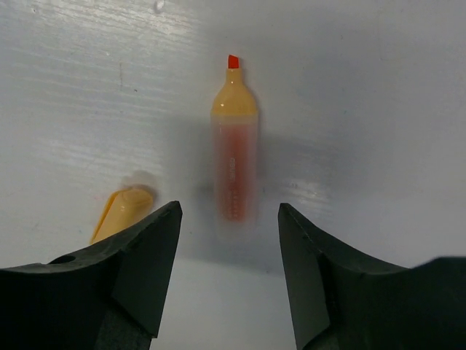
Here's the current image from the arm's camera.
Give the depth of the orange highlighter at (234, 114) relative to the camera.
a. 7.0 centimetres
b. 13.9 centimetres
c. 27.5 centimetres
b
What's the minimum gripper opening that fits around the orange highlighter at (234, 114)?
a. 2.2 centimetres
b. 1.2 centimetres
a
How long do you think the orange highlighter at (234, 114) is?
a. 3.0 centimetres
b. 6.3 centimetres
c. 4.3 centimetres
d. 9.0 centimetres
d
